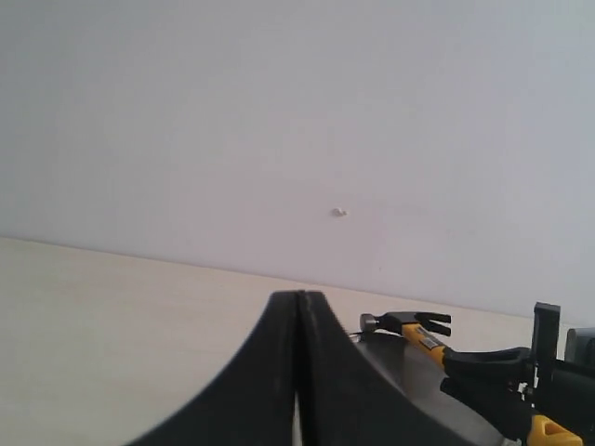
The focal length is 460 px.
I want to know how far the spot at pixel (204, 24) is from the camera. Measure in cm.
Maybe 60.4 cm.
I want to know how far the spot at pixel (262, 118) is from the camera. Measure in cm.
Maybe 64.9 cm.
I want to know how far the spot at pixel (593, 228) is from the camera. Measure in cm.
Maybe 72.3 cm.
